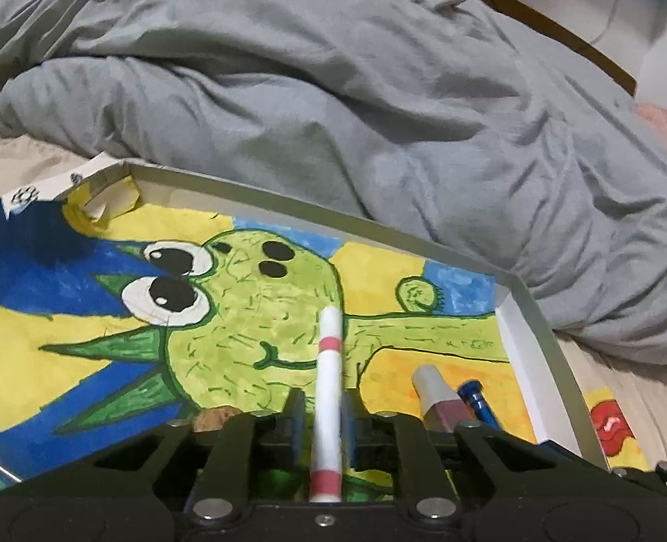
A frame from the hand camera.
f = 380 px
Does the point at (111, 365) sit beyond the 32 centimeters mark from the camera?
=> no
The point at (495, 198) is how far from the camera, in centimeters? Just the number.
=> 29.0
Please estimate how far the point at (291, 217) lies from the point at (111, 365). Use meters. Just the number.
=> 0.182
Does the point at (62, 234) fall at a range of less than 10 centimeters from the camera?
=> no
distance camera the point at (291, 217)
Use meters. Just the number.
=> 0.299
